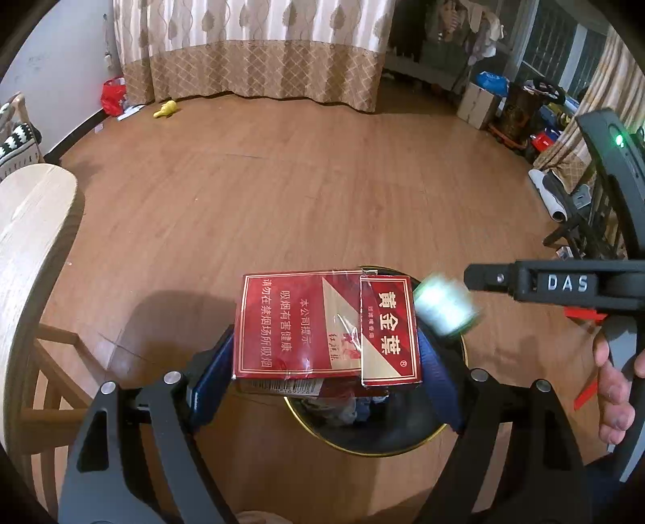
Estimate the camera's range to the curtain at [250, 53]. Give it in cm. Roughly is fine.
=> 101 cm.
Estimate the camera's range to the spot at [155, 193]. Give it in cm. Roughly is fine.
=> 70 cm.
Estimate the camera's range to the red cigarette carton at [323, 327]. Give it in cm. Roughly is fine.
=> 10 cm.
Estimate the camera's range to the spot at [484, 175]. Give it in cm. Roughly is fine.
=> 108 cm.
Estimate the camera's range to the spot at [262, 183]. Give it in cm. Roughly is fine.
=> 77 cm.
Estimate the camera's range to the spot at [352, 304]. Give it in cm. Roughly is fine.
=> 11 cm.
